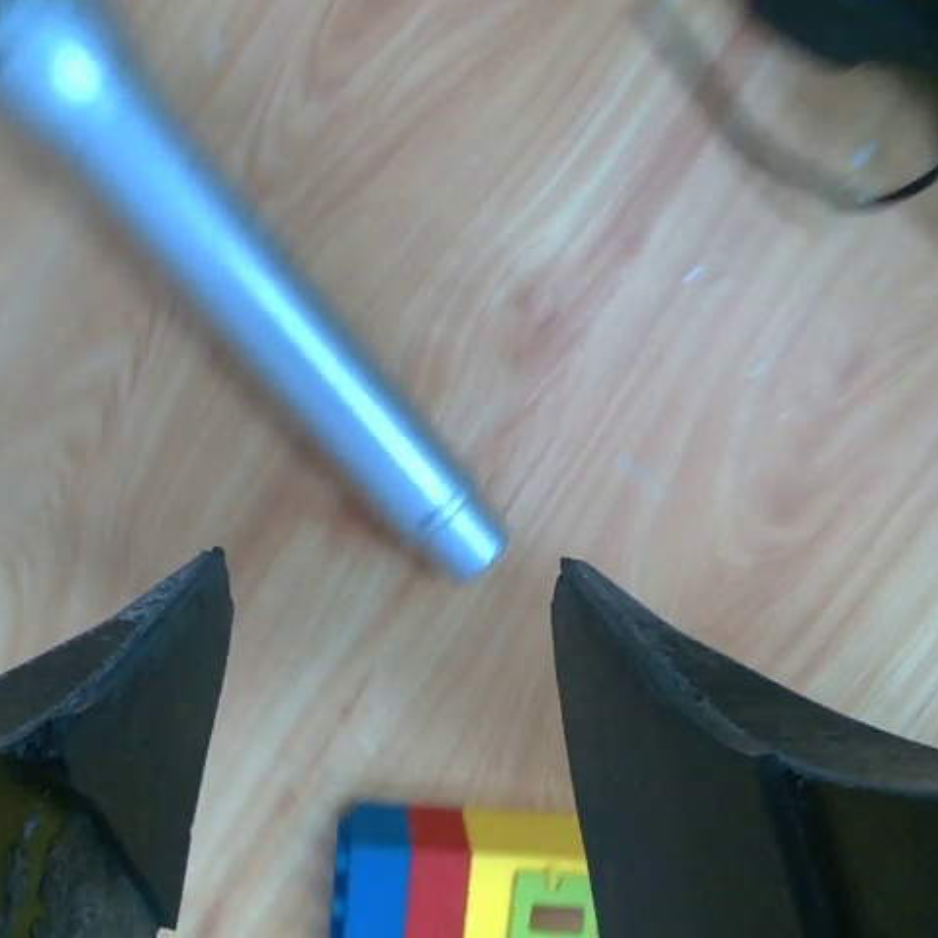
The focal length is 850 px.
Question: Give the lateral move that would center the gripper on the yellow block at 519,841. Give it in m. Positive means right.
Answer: 0.041

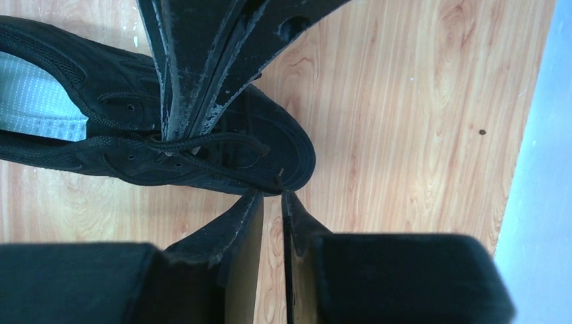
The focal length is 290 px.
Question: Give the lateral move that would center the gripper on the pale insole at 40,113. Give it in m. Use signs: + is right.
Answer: -0.160

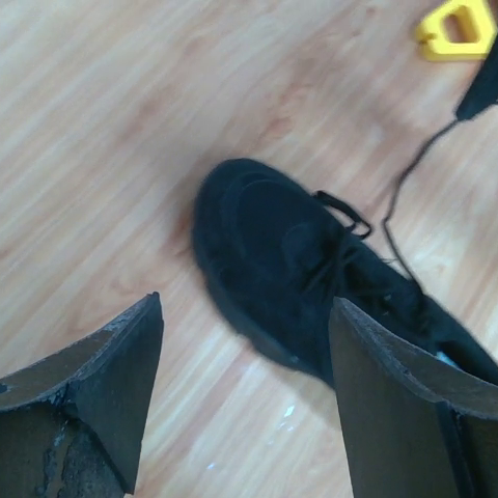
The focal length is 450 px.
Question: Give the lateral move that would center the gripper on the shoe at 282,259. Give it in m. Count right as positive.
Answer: 0.021

